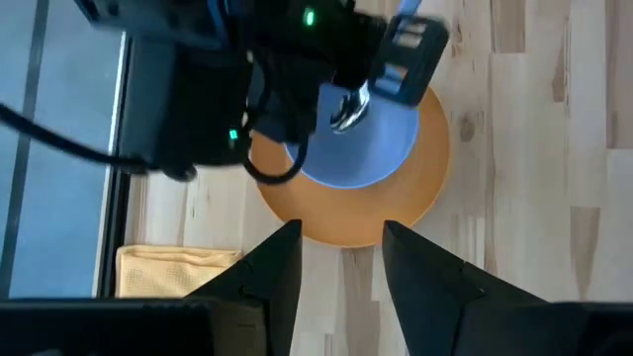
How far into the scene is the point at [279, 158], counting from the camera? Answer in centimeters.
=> 43.7 centimeters
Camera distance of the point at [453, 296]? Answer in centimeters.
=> 6.3 centimeters
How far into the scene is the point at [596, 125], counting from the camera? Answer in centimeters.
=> 38.4 centimeters
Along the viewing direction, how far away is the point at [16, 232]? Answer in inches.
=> 59.8 inches
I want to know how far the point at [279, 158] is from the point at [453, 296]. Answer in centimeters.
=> 38.7 centimeters
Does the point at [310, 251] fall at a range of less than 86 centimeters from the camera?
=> yes
